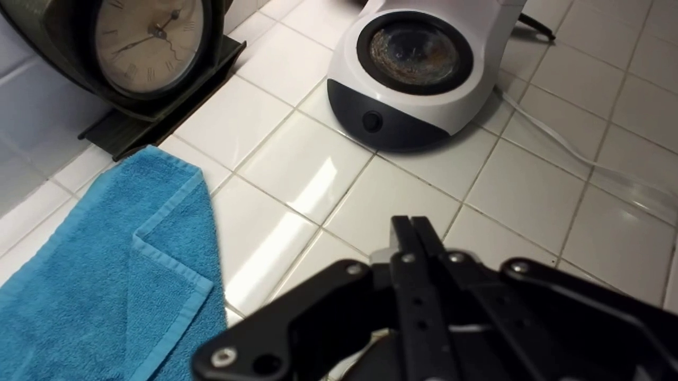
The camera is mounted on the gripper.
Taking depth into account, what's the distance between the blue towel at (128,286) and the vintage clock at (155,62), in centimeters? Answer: about 21.6 cm
